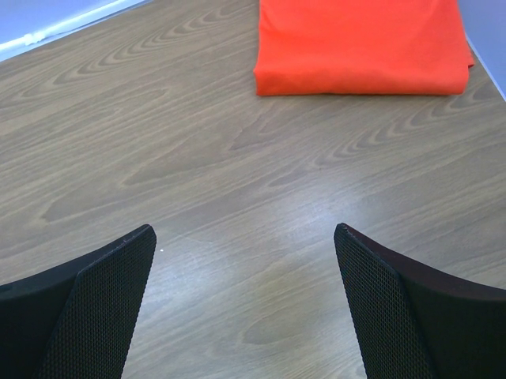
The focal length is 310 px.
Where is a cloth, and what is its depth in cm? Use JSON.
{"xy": [324, 46], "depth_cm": 34.6}
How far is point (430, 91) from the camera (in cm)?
34.1
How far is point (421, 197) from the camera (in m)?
0.33
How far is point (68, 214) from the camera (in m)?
0.36
